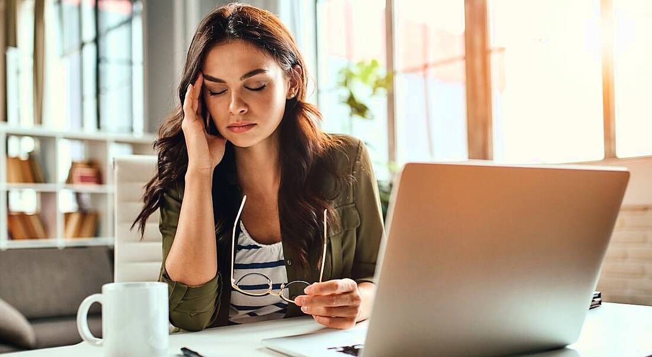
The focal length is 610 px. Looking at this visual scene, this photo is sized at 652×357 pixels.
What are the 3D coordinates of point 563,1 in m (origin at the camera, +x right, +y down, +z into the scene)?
(0.98, -0.73, 2.50)

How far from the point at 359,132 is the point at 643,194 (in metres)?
1.87

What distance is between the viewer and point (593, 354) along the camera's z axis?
2.46 ft

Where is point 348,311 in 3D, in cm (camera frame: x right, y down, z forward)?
(3, 21, 94)

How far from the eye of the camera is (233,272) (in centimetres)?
129

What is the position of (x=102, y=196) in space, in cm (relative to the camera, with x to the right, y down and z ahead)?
(-159, 13, 431)

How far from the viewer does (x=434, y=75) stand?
3230 millimetres

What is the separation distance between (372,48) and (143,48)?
2309 millimetres

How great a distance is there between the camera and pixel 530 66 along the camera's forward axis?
2.67m

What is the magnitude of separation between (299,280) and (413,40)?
2.38 metres

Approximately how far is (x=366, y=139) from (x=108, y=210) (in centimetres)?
193

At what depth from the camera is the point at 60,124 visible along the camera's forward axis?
4977mm

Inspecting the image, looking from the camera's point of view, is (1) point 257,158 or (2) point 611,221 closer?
(2) point 611,221

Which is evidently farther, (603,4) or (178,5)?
(178,5)

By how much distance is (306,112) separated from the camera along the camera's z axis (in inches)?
58.0

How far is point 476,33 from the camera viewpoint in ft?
9.45

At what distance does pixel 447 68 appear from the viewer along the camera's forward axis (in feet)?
10.3

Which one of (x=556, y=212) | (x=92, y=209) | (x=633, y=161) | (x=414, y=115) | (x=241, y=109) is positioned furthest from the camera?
(x=92, y=209)

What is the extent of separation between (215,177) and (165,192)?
0.12m

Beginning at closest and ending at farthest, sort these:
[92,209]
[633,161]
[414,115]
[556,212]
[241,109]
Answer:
[556,212] → [241,109] → [633,161] → [414,115] → [92,209]

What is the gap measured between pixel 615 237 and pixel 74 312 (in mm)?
2738

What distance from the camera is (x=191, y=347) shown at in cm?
83

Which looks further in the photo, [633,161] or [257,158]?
[633,161]
